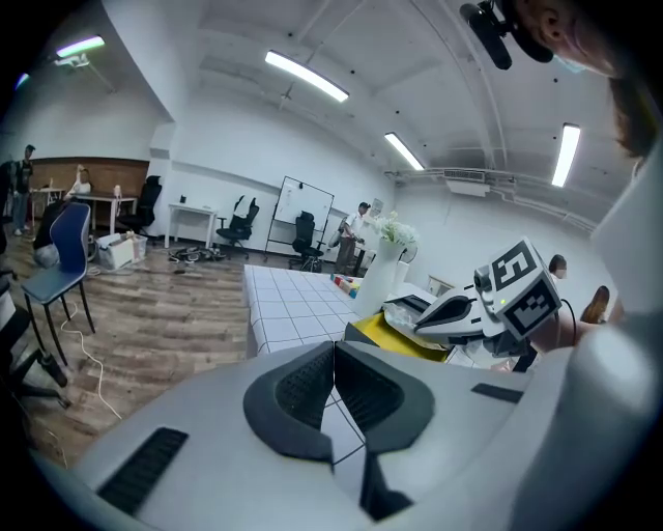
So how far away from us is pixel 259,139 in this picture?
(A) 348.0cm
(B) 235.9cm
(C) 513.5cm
(B)

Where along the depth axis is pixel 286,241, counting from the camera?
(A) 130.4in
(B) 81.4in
(A)

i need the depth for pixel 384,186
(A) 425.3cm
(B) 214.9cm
(A)

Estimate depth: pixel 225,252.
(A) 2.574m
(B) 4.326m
(A)

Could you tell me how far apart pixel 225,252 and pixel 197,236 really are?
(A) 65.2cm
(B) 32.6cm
(A)

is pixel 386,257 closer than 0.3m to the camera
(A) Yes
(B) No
(B)

